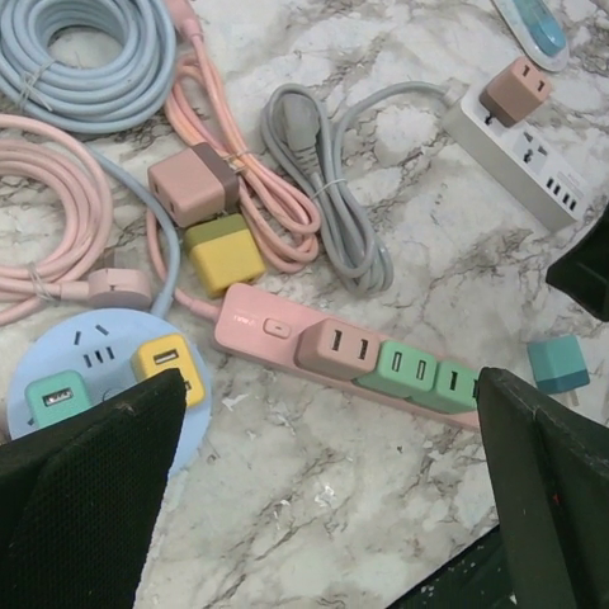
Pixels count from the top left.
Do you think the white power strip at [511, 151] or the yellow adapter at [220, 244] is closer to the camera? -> The yellow adapter
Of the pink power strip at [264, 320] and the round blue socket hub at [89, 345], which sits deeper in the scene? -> The pink power strip
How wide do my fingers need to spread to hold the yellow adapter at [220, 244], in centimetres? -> 4 centimetres
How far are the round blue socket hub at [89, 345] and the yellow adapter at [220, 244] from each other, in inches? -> 4 inches
